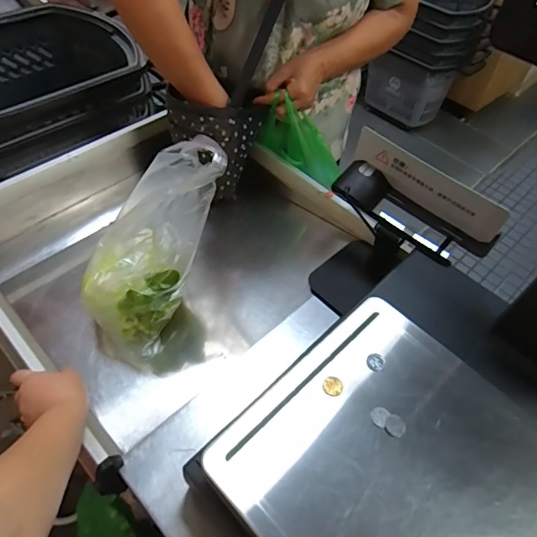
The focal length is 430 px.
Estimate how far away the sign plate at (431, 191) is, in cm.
61.4
